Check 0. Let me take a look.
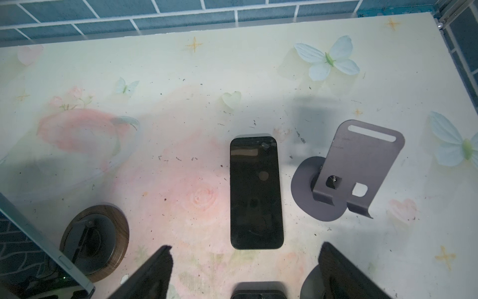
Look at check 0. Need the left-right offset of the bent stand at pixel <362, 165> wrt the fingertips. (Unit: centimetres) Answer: Roughly 12.2 centimeters to the right.
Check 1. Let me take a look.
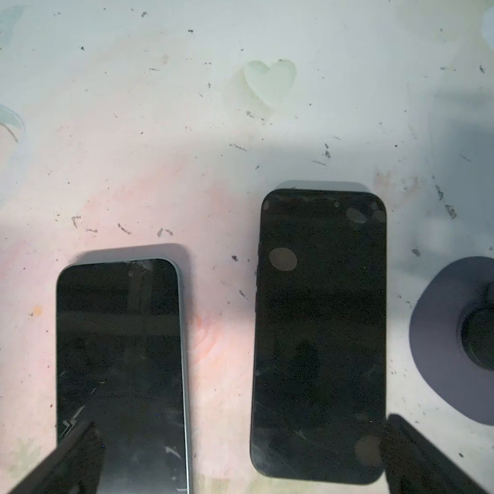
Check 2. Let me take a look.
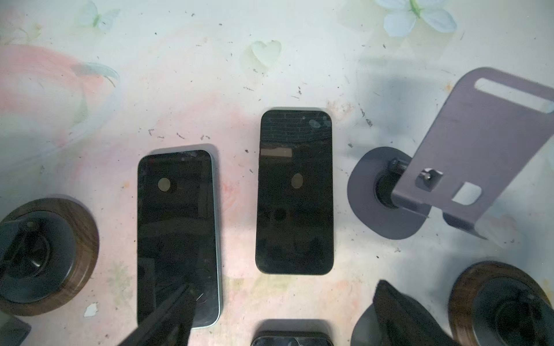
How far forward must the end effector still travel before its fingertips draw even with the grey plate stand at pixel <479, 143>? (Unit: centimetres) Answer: I'd say 4.9 centimeters.
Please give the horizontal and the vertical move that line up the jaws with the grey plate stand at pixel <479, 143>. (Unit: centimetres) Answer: Adjust 11.9 centimeters to the right and 5.4 centimeters up.
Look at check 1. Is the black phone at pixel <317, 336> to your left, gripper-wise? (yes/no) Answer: No.
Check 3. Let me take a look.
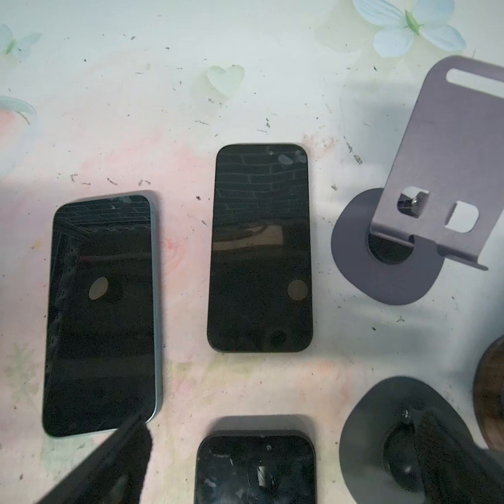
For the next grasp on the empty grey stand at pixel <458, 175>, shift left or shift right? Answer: Right, no doubt.
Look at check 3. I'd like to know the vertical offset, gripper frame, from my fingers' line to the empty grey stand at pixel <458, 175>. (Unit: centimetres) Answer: Offset is 6.0 centimeters up.
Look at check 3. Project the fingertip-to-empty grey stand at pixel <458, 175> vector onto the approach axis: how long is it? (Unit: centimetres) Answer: 8.3 centimeters more.
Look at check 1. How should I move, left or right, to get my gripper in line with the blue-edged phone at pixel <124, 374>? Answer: I'd say left.
